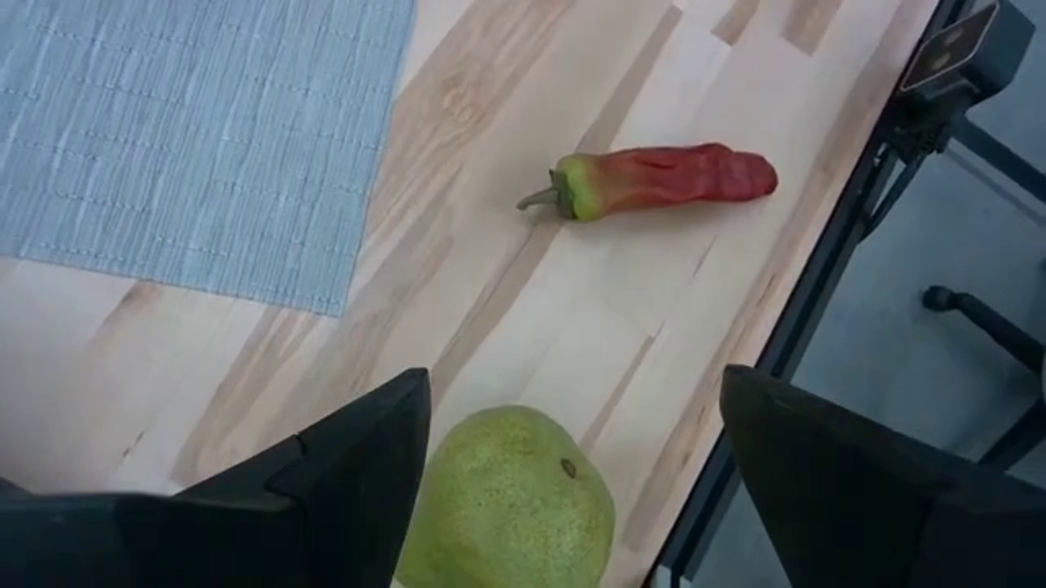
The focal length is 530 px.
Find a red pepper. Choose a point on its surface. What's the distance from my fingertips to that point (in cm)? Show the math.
Where the fingertips would meet: at (577, 391), depth ≈ 11.0 cm
Red pepper: at (654, 177), depth ≈ 25.7 cm
Ahead = object depth - fingertip depth = 25.7 - 11.0 = 14.7 cm
Right of the fingertips ≈ 5.1 cm
Down from the fingertips ≈ -7.8 cm
Straight-line distance = √(ahead² + right² + down²) = √(14.7² + 5.1² + (-7.8)²) = 17.4 cm
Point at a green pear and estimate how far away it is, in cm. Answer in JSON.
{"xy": [509, 505], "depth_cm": 18.9}
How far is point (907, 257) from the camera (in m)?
1.277
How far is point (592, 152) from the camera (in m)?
0.285
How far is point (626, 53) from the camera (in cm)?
29.6
